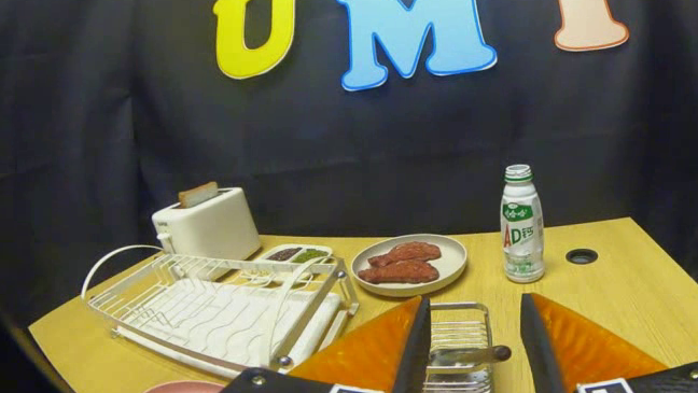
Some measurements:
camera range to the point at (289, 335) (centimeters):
34.6
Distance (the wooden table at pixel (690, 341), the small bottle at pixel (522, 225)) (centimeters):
28.9
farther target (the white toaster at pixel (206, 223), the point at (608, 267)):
white toaster at pixel (206, 223)
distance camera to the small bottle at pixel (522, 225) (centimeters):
43.5
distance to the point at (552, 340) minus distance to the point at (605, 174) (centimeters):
-47.8
